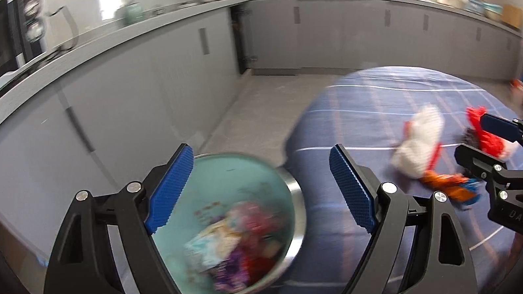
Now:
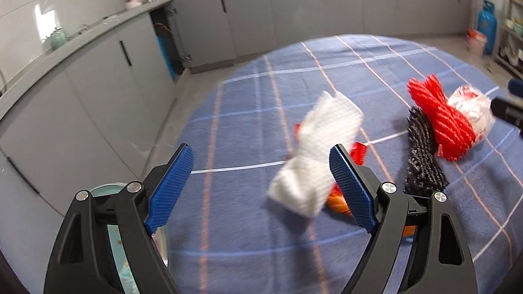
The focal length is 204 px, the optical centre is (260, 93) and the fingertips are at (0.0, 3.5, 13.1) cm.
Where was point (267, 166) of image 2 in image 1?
[381, 149]
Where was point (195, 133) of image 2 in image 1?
[320, 120]
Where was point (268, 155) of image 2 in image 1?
[380, 142]
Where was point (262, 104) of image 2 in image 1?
[369, 108]
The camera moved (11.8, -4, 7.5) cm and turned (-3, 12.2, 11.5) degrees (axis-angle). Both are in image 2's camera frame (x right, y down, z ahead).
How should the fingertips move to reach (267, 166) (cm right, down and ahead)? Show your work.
Same point in image 1: (381, 149)
Lens distortion: too large to triangulate
Depth by eye ≈ 20.2 cm
Right of the camera ≈ 0.8 cm
Down from the camera ≈ 7.5 cm
Offset = (right, down, depth) − fingertips = (0.8, 7.5, 20.2) − (0.0, 3.5, 13.1) = (0.8, 4.0, 7.1) cm
Would closing now pinch that exact spot? no
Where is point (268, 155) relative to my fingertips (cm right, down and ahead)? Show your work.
Same point in image 1: (380, 142)
Lens distortion: too large to triangulate
Depth by eye ≈ 21.4 cm
Right of the camera ≈ 0.9 cm
Down from the camera ≈ 6.7 cm
Offset = (right, down, depth) − fingertips = (0.9, 6.7, 21.4) − (0.0, 3.5, 13.1) = (0.9, 3.2, 8.3) cm
Would closing now pinch that exact spot? no
